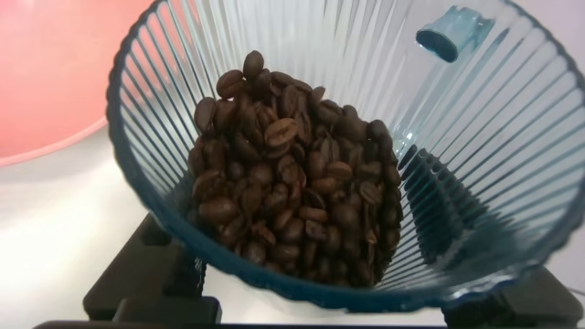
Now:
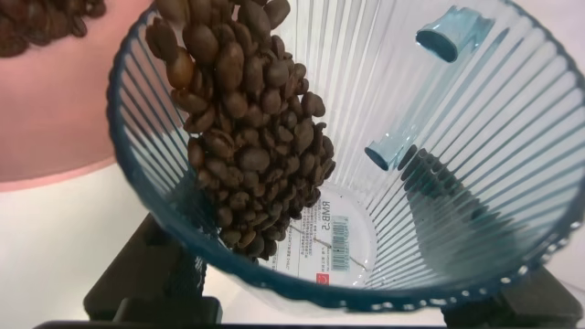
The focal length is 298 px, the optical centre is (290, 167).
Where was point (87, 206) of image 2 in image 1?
[134, 219]
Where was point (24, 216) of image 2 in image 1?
[79, 231]
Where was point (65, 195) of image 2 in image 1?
[110, 210]
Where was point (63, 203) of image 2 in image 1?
[110, 218]
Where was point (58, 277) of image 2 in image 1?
hidden
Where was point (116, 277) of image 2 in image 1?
on the gripper
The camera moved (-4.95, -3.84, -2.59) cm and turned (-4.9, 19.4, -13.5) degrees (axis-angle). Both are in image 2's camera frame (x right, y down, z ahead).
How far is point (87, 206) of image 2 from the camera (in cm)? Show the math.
In image 1: (134, 219)
Lens distortion: small
Corrected for the turn = (134, 219) rotated by (4.9, -19.4, 13.5) degrees = (-35, 142)
Disparity in x = -35 − 87 = -122 px
Pixels from centre = -35 − 290 = -325 px
Depth = (focal length × move right − pixels from centre × move ahead) / disparity = (298 × (-4.95) − (-325) × (-2.59)) / (-122) = (-1475.1 − 841.75) / (-122) = -2316.85 / (-122) = 19.0 cm
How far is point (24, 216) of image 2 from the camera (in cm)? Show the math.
In image 1: (79, 231)
Lens distortion: small
Corrected for the turn = (79, 231) rotated by (4.9, -19.4, 13.5) degrees = (-138, 139)
Disparity in x = -138 − 24 = -162 px
Pixels from centre = -138 − 290 = -428 px
Depth = (focal length × move right − pixels from centre × move ahead) / disparity = (298 × (-4.95) − (-428) × (-2.59)) / (-162) = (-1475.1 − 1108.52) / (-162) = -2583.62 / (-162) = 15.9 cm
